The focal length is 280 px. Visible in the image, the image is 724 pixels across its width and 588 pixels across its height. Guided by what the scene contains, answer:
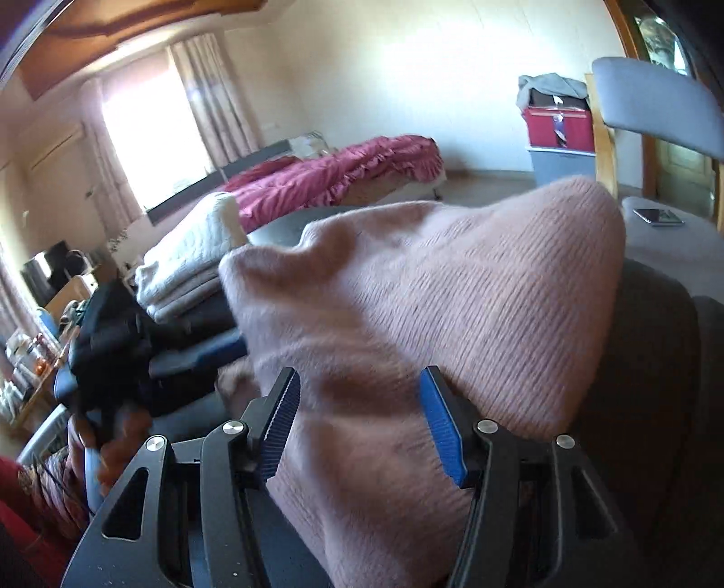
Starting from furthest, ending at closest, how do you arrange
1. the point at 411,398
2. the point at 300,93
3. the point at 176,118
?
the point at 300,93 → the point at 176,118 → the point at 411,398

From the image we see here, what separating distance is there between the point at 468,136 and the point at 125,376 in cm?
266.8

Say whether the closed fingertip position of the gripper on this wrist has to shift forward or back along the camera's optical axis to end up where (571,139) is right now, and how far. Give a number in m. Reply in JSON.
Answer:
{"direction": "forward", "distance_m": 0.998}

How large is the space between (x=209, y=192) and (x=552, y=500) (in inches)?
119.75

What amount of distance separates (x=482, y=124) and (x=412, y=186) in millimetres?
1074

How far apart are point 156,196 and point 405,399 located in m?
3.036

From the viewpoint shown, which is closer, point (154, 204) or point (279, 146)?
point (154, 204)

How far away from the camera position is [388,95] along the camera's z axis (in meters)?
2.195

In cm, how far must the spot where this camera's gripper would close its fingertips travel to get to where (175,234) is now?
52.3

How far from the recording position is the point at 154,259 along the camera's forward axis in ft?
1.469

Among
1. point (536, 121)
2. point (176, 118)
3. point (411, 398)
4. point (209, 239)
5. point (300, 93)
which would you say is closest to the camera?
point (411, 398)

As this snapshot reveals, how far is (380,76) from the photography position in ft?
6.807

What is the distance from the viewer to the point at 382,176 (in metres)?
1.413

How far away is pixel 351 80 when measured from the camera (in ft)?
7.472

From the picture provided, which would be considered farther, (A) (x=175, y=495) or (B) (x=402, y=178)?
(B) (x=402, y=178)

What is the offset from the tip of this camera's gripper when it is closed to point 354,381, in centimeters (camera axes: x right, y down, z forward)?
(-0.3, -0.1, -0.8)

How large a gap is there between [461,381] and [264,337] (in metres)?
0.099

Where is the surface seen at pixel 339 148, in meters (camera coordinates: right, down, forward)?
(-0.231, -1.906, 3.085)

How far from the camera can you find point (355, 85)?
2.300 metres

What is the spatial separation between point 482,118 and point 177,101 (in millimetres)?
2969

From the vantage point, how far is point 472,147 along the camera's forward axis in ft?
6.752

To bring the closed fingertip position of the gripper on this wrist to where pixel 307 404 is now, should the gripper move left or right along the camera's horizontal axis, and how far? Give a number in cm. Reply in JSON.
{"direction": "left", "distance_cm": 2.4}

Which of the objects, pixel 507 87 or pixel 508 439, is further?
pixel 507 87

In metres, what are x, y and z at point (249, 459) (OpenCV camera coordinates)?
(-0.030, 0.044, 0.066)

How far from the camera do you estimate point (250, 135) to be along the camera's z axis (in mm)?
2513

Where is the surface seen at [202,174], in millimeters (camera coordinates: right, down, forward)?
(-1606, -1327, 2360)

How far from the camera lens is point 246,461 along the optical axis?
65mm
